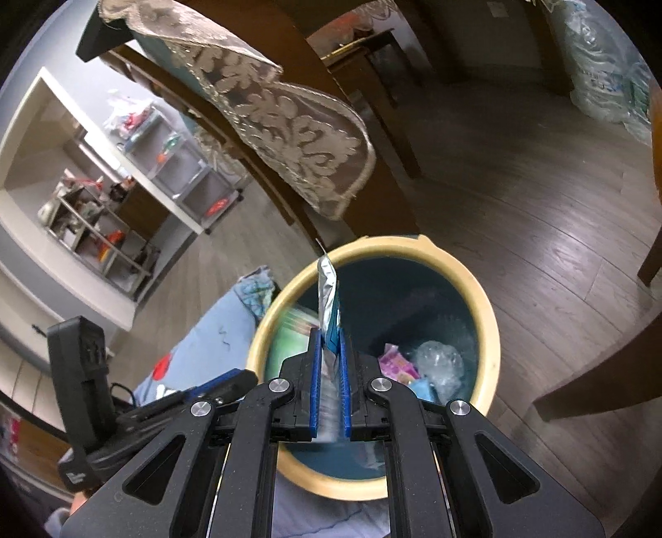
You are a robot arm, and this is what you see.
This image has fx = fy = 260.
Distance, the spot at (430, 114) to the spot at (523, 127)? I need it in mm. A rough figure will do. Format: JSON
Answer:
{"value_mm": 443}
Where along the depth axis is the spot at (300, 103), counting from the camera? I need it in mm. A rough figure will do. Format: JSON
Answer:
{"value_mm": 184}
Tell me the distance between the spot at (281, 190) and the spot at (363, 158). I need it in mm. A rough figure will do. Format: JSON
Answer:
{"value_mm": 372}
How distant is the spot at (327, 342) from the spot at (182, 282)? I need it in mm. A rough figure will do. Format: JSON
Answer:
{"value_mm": 1526}
For the spot at (182, 282) and the spot at (523, 127), how much farther from the camera is the first? I need it in mm. A rough figure will do. Format: JSON
Answer:
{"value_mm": 774}
